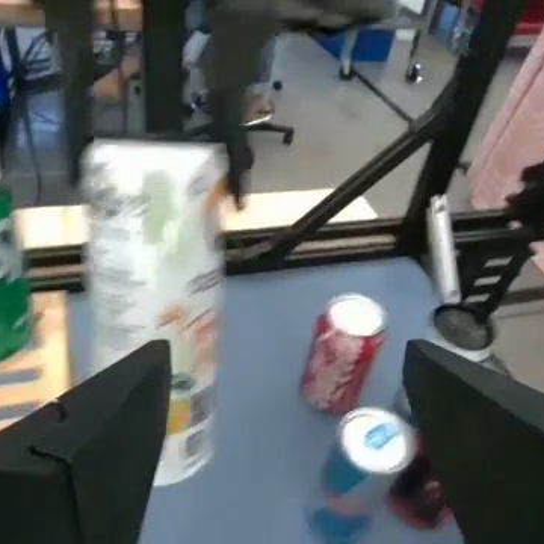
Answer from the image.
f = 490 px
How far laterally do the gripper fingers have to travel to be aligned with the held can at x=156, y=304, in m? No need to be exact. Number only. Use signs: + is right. -0.05
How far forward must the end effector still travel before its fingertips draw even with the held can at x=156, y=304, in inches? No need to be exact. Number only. 3
